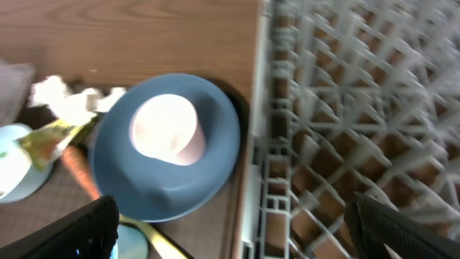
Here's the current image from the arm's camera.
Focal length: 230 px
<question>Switching this landscape shot to portrait by rotating it 90 degrees to the right, is the cup below or above the carrot?</question>
<answer>below</answer>
<question>To centre the dark blue plate near column 160, row 190 in the next shot, should the wrist yaw right or left?</question>
<answer>left</answer>
<question>If a laser pointer's dot moved from the cup to the carrot on a screen displaying this picture, would it travel right or left?</question>
<answer>left</answer>
<question>A person stands in front of the camera, facing it. Which of their hands, right or left, is nearer to the dark blue plate near column 160, row 190?</question>
<answer>right</answer>
